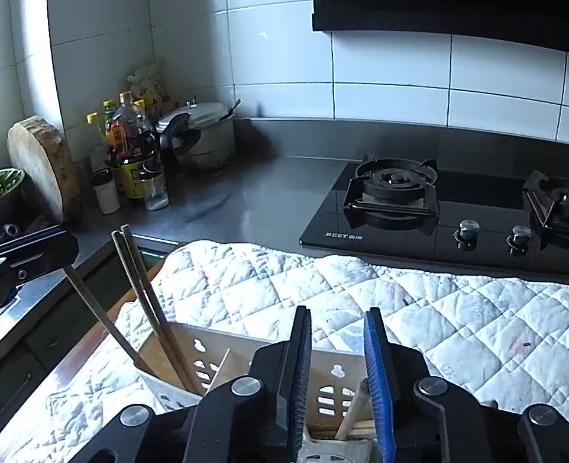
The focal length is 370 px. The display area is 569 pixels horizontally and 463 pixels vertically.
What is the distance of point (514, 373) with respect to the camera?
0.348m

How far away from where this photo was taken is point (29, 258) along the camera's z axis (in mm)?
152

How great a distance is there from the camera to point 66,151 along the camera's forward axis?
0.743m

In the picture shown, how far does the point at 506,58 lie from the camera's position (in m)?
0.738

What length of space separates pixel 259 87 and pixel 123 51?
0.483 m

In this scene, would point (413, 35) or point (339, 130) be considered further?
point (339, 130)

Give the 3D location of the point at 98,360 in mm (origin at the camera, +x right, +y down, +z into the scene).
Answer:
(-271, 181, 450)

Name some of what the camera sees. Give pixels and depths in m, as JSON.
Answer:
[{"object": "cream slotted utensil basket", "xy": [327, 462], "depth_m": 0.254}, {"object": "white quilted mat", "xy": [482, 334], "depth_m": 0.412}]

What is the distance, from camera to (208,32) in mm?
1023

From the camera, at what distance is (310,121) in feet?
3.380

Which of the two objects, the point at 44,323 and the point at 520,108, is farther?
the point at 520,108

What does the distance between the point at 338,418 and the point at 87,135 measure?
1.016 meters

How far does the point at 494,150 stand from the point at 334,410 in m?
0.858

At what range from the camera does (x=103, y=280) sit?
2.542 ft

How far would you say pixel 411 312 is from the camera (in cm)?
46.7

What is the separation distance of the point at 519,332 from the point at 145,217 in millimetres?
817

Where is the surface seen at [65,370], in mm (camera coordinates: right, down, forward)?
(-329, 200, 438)

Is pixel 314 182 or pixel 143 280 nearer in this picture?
pixel 143 280
